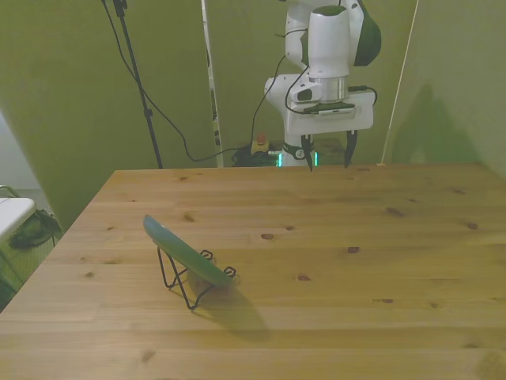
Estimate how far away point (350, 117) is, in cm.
69.3
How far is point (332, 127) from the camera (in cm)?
70.4
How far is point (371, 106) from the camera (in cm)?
68.1
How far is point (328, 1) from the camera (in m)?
0.783
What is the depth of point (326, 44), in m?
0.603
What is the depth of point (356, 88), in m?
0.676
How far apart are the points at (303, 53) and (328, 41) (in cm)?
8.9
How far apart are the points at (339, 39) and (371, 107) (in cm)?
16.8
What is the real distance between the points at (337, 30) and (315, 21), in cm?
4.9
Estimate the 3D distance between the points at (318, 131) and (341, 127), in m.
0.054
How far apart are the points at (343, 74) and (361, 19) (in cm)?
16.7
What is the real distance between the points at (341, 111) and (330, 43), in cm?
14.9
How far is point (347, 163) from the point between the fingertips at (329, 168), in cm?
4.5
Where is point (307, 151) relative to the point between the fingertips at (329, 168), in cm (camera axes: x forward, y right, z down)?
-3.1, -5.9, -3.8
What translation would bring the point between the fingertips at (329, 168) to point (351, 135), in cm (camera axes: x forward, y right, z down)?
-5.1, 3.9, -7.2
